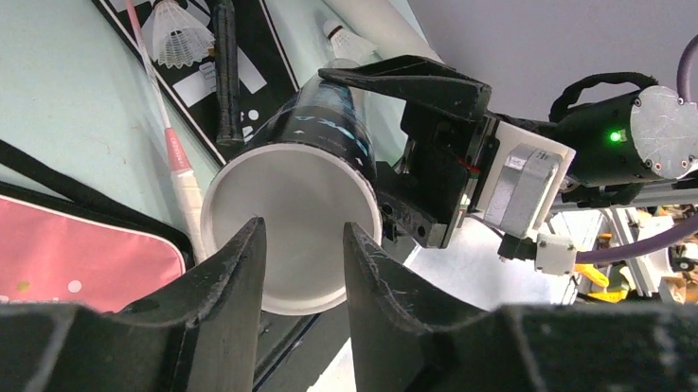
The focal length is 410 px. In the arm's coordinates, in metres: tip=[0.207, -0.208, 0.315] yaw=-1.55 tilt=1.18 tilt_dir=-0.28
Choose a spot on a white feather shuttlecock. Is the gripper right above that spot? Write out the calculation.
White feather shuttlecock: at (177, 31)
Spot straight below the gripper: (285, 230)
Gap right in the picture ≈ 0.035 m, ignoring height (the point only appears left of the landing spot because of the viewpoint)
Gap up in the picture ≈ 0.234 m
Picture right, in the arm's axes = (cos(yaw), sin(yaw)) = (cos(-1.55), sin(-1.55)) = (0.021, -1.000)
Picture up, in the arm's axes = (-sin(yaw), cos(yaw)) = (1.000, 0.021)
Move = gap right * picture right + gap up * picture up = 0.035 * (0.021, -1.000) + 0.234 * (1.000, 0.021) = (0.235, -0.030) m
Target = tip + move = (0.207, -0.208) + (0.235, -0.030) = (0.442, -0.238) m
Distance to move = sqrt(0.235^2 + (-0.030)^2) = 0.237 m
Lined up (within 0.02 m)? 0.237 >= 0.02, so no
